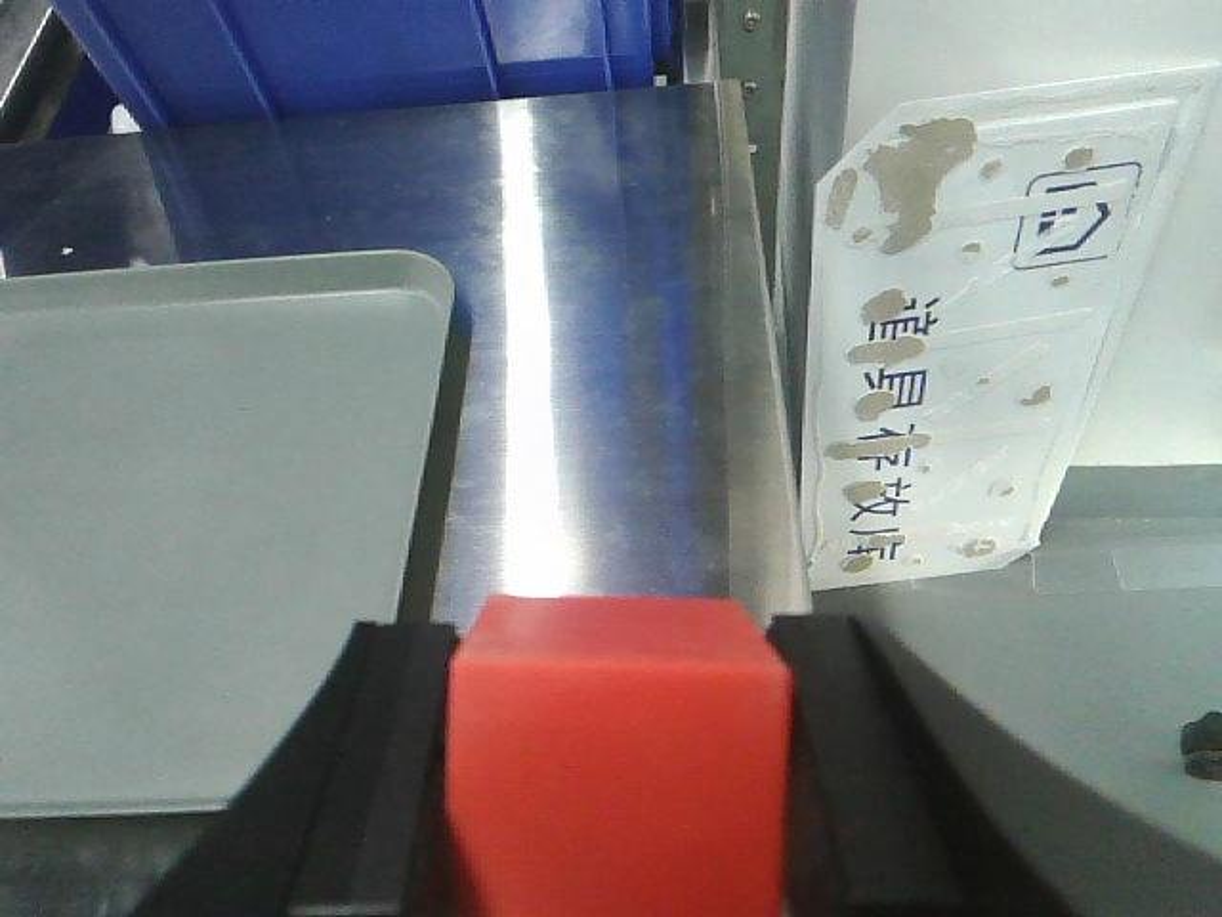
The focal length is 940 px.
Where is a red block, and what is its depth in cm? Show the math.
Location: (617, 753)
Endpoints: (447, 756), (785, 756)
Span in pixels = 785 - 447 = 338 px
True span ~ 3.3 cm
Distance = focal length * true span / span in pixels = 940 * 3.3 / 338 = 9.2 cm
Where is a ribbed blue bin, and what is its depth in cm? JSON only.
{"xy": [184, 62], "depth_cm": 53.7}
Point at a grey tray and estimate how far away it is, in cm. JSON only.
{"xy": [214, 425], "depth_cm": 38.2}
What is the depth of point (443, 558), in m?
0.336
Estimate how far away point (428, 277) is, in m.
0.417
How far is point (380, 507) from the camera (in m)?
0.347
